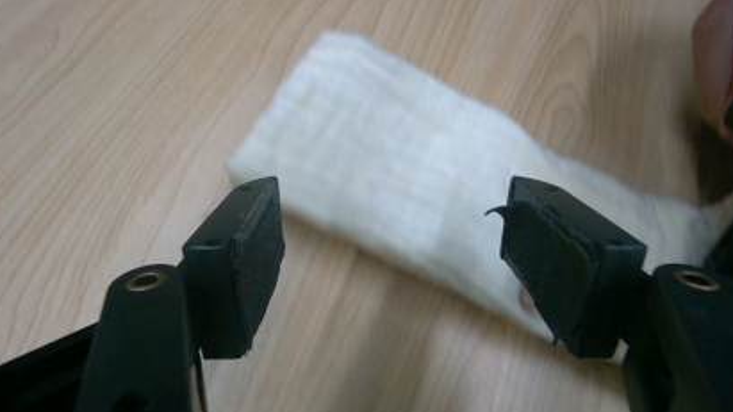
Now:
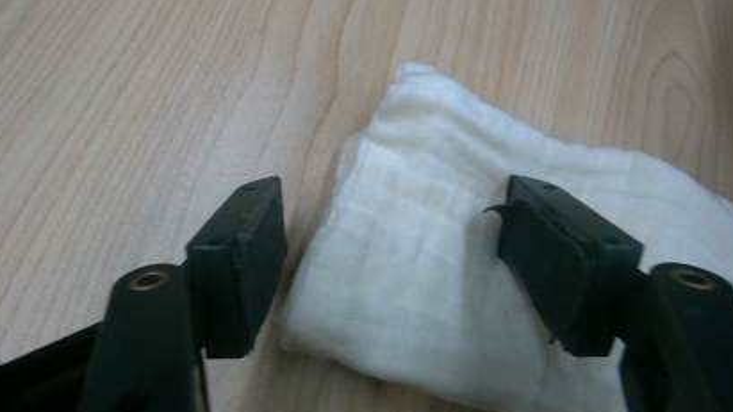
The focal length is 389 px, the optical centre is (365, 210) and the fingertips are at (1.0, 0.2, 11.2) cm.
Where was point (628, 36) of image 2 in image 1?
[534, 70]
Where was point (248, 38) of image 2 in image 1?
[253, 52]
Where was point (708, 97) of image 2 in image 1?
[588, 118]
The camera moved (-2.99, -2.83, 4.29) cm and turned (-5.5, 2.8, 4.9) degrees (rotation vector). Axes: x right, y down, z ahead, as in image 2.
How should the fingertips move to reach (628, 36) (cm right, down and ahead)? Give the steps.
Match in image 1: (534, 70)
Lens distortion: small
Corrected for the turn = (534, 70) rotated by (5.5, -2.8, -4.9) degrees = (504, 16)
Shift in x = 504 − 628 = -124 px
Pixels from centre = 504 − 365 = 139 px
Depth = (focal length × move right − pixels from centre × move ahead) / shift = (389 × (-2.99) − 139 × 4.29) / (-124) = (-1163.11 − 596.31) / (-124) = -1759.42 / (-124) = 14.2 cm
Right of the camera = (x − centre x) × depth / focal length = (628 − 365) × 14.2 / 389 = 9.6 cm
Down from the camera = (y − centre y) × depth / focal length = (36 − 210) × 14.2 / 389 = -6.4 cm
From the fingertips = (right, down, depth) − fingertips = (9.6, -6.4, 14.2) − (1.0, 0.2, 11.2) = (8.6, -6.6, 3.0) cm
Between the fingers? no
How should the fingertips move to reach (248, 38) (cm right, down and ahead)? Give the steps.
Match in image 1: (253, 52)
Lens distortion: small
Corrected for the turn = (253, 52) rotated by (5.5, -2.8, -4.9) degrees = (211, 15)
Shift in x = 211 − 248 = -37 px
Pixels from centre = 211 − 365 = -154 px
Depth = (focal length × move right − pixels from centre × move ahead) / shift = (389 × (-2.99) − (-154) × 4.29) / (-37) = (-1163.11 − (-660.66)) / (-37) = -502.45 / (-37) = 13.6 cm
Right of the camera = (x − centre x) × depth / focal length = (248 − 365) × 13.6 / 389 = -4.1 cm
Down from the camera = (y − centre y) × depth / focal length = (38 − 210) × 13.6 / 389 = -6.0 cm
From the fingertips = (right, down, depth) − fingertips = (-4.1, -6.0, 13.6) − (1.0, 0.2, 11.2) = (-5.1, -6.2, 2.4) cm
Between the fingers? no
